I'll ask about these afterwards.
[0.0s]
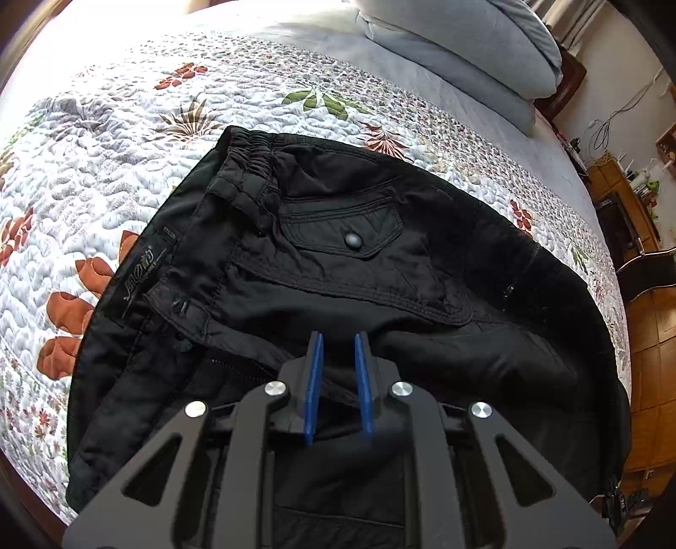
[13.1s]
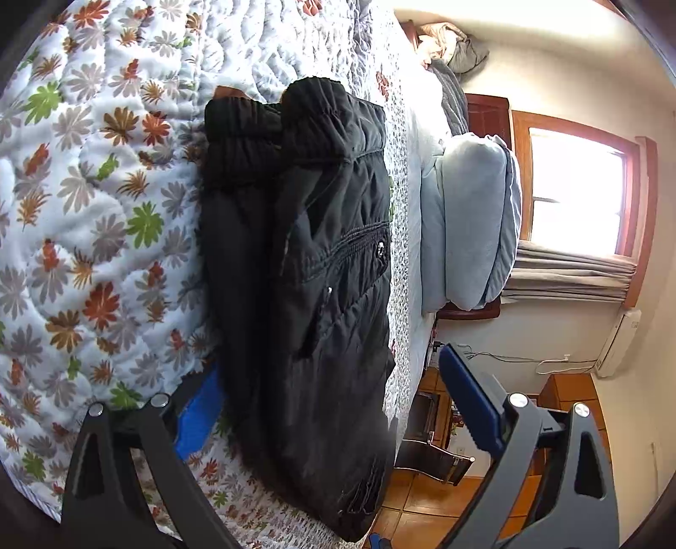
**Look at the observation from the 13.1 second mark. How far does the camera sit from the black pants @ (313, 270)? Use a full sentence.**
The distance from the camera to the black pants @ (313, 270) comes out to 93 mm.

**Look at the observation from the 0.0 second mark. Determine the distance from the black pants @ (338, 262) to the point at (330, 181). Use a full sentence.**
A straight line from the black pants @ (338, 262) to the point at (330, 181) would be 74 mm long.

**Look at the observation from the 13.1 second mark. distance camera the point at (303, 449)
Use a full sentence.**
The picture puts the point at (303, 449) at a depth of 125 mm.

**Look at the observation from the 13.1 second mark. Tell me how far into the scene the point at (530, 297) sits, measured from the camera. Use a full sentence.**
The point at (530, 297) lies at roughly 1741 mm from the camera.

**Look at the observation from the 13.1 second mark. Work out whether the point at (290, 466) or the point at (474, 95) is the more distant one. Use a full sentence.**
Comparing the point at (290, 466) with the point at (474, 95), the object at greater depth is the point at (474, 95).

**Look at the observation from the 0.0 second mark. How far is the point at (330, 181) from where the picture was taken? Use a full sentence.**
The point at (330, 181) lies at roughly 206 mm from the camera.

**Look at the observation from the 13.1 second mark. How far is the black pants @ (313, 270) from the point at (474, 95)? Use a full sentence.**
Taking depth into account, the black pants @ (313, 270) and the point at (474, 95) are 1993 mm apart.

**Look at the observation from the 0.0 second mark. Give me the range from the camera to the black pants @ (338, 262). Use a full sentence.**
The black pants @ (338, 262) appear at a camera distance of 180 mm.

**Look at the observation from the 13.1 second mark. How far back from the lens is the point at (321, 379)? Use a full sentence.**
The point at (321, 379) is at a depth of 142 mm.

